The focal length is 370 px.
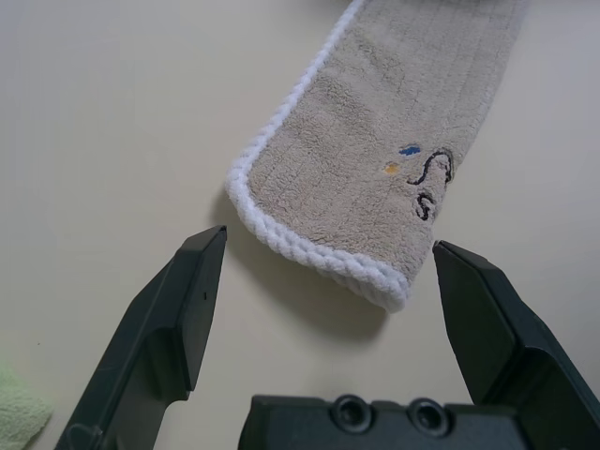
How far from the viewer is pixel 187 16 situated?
0.961ft

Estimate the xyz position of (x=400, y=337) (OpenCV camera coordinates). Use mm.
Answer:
(47, 52, 172)

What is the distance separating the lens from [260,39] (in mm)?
275

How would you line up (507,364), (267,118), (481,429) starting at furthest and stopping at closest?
(267,118) > (507,364) > (481,429)

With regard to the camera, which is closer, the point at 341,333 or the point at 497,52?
the point at 341,333

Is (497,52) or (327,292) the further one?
(497,52)

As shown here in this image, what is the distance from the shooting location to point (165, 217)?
7.93 inches

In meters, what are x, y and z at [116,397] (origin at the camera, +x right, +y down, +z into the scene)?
(-0.032, 0.029, 0.063)

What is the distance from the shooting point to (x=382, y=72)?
0.24m

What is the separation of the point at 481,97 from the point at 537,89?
0.05 meters

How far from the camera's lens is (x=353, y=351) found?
0.17m

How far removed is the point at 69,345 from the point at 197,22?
24.6 cm

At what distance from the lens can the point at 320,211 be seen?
0.18 m

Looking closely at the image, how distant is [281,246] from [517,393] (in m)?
0.11

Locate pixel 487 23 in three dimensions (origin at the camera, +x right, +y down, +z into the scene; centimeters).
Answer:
(13.3, -14.4, 26.3)

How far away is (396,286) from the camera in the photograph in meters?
0.16

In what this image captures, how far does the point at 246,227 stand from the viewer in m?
0.18

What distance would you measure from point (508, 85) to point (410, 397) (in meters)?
0.21

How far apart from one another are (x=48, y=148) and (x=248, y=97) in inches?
5.07

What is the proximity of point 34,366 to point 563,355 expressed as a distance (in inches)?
7.80

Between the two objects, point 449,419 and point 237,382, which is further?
point 237,382

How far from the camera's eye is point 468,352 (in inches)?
3.87

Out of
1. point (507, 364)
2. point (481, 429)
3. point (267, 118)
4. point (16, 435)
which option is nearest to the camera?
point (481, 429)
